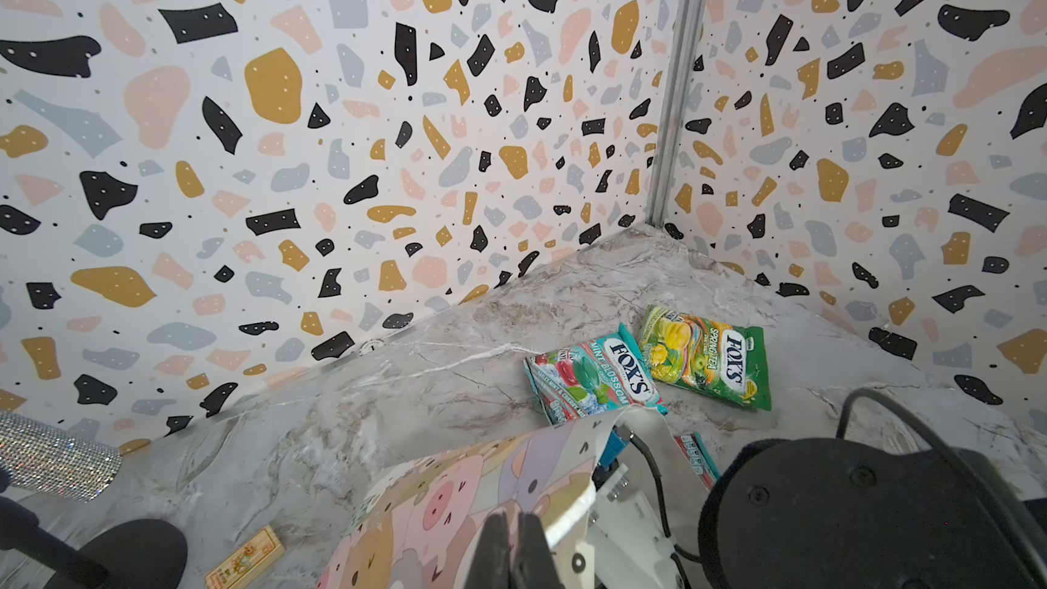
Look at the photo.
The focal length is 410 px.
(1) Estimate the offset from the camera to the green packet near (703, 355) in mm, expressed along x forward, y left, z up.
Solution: (527, -238, -56)
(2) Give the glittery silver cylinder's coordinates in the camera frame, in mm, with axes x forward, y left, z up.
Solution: (284, 326, -99)
